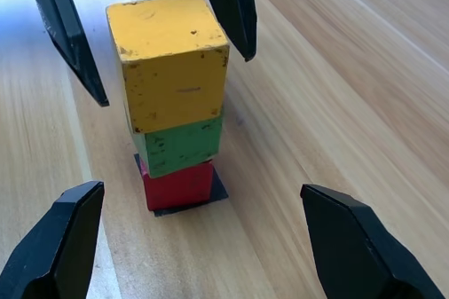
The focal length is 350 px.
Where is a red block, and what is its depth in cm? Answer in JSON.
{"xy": [187, 186], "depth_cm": 20.9}
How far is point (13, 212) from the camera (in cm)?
22.6
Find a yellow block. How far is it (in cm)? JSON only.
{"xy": [169, 38], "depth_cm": 13.0}
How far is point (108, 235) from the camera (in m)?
0.214
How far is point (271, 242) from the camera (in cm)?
20.7
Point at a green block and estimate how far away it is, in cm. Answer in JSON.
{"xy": [167, 151], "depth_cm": 17.1}
